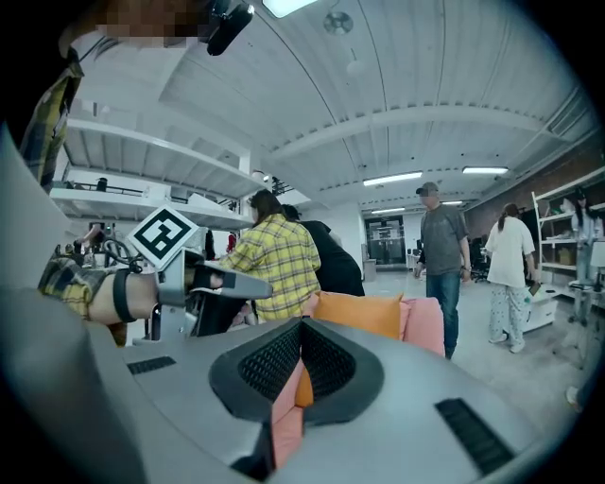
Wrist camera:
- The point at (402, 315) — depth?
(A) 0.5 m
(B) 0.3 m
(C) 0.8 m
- (A)
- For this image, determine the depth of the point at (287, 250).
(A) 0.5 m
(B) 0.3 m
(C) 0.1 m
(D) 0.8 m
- (D)
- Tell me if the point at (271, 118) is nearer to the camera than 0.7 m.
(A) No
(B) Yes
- (A)
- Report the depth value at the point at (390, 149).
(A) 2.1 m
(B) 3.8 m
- (A)
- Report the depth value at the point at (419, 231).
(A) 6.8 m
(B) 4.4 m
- (B)
